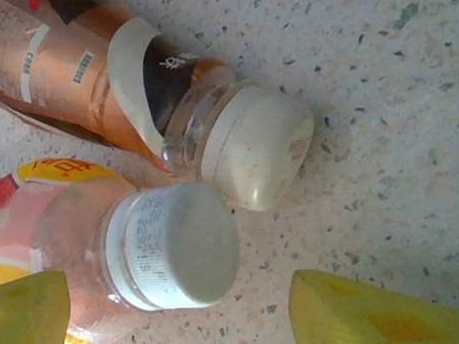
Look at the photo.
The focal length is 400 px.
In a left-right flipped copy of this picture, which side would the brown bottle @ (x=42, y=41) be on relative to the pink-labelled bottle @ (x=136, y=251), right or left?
Right.
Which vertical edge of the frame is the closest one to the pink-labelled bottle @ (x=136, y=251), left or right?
Left.
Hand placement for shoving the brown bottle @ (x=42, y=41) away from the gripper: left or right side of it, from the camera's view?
Right.
